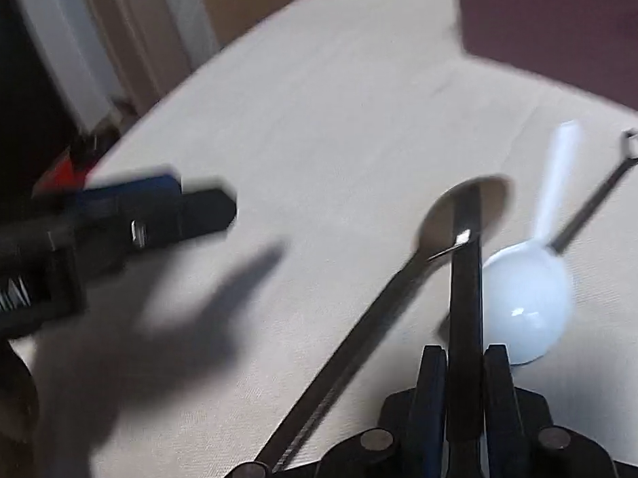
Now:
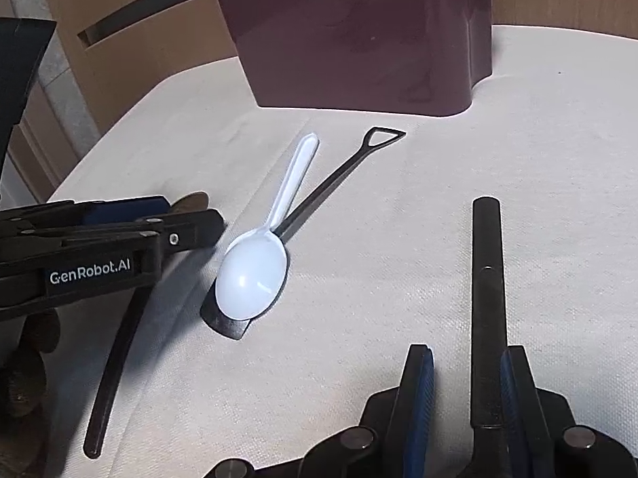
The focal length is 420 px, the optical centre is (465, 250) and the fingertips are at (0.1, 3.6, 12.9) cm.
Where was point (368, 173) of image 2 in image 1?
[637, 190]
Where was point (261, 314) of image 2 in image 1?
[539, 358]
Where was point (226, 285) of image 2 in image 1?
[493, 311]
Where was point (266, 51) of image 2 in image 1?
out of view
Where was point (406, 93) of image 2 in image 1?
out of view
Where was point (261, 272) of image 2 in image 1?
[540, 304]
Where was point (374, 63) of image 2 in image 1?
[626, 52]
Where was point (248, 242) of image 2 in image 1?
[518, 258]
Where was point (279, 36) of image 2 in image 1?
out of view
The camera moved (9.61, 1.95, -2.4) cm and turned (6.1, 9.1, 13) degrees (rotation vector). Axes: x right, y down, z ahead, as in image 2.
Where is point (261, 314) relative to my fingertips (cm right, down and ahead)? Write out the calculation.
Same point in image 1: (539, 358)
Lens distortion: too large to triangulate
Depth ≈ 15.8 cm
Right of the camera ≈ -8.5 cm
Down from the camera ≈ 2.7 cm
Offset = (right, down, depth) - fingertips = (-8.5, 2.7, 15.8) - (0.1, 3.6, 12.9) = (-8.6, -0.9, 2.9) cm
Is that point where the fingertips would close? no
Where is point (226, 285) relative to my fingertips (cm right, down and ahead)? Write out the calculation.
Same point in image 1: (493, 311)
Lens distortion: too large to triangulate
Depth ≈ 15.7 cm
Right of the camera ≈ -10.2 cm
Down from the camera ≈ 1.5 cm
Offset = (right, down, depth) - fingertips = (-10.2, 1.5, 15.7) - (0.1, 3.6, 12.9) = (-10.3, -2.1, 2.8) cm
Is that point where the fingertips would close? no
